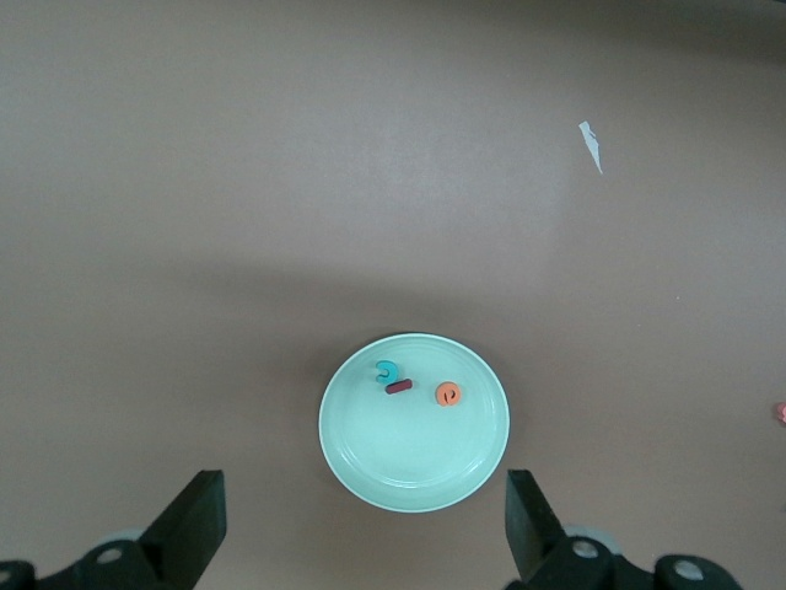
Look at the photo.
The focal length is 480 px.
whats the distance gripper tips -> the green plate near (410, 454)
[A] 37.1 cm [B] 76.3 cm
A
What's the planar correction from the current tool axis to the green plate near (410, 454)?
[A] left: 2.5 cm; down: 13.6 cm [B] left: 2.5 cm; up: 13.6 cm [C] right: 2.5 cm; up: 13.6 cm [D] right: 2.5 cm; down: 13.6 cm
D
